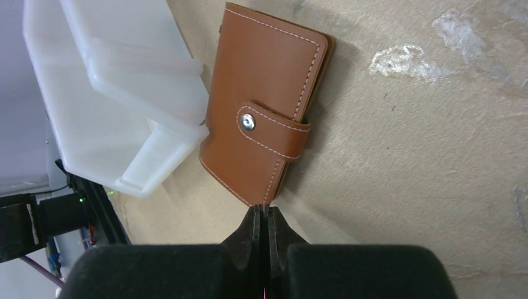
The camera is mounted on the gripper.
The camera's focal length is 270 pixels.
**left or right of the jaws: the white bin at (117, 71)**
Left

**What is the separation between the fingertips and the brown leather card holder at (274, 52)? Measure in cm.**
About 7.7cm

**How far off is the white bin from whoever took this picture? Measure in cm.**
About 13.9cm

